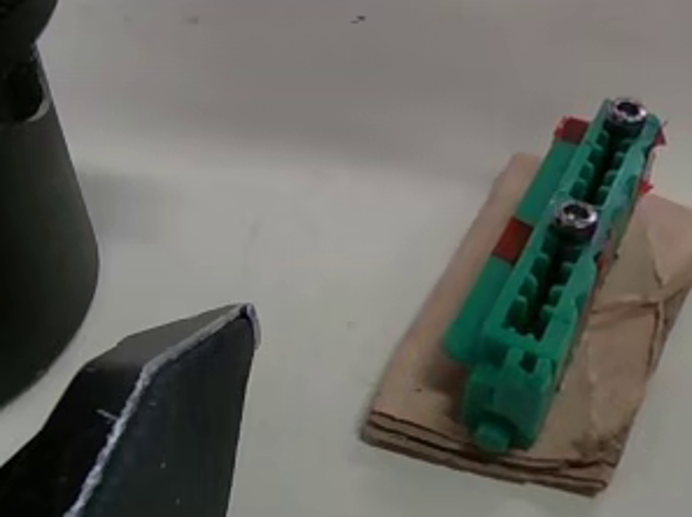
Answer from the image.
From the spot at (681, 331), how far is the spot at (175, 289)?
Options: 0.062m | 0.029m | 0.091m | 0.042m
0.062m
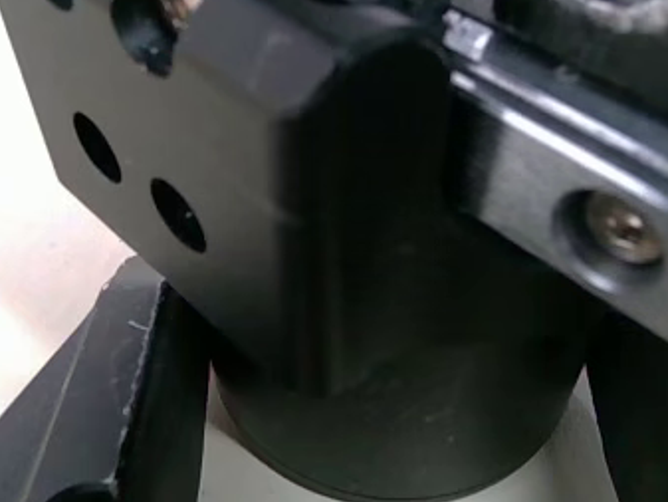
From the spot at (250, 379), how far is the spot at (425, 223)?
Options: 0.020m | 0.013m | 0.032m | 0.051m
0.032m
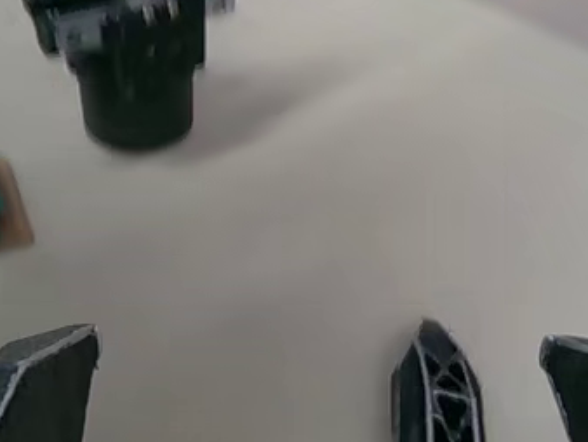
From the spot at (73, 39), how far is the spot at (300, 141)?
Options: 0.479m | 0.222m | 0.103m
0.103m
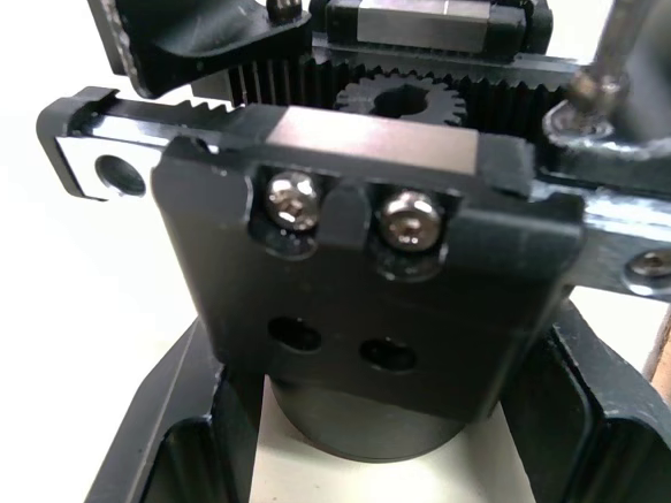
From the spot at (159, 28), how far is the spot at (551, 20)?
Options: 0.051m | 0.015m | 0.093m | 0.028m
0.051m
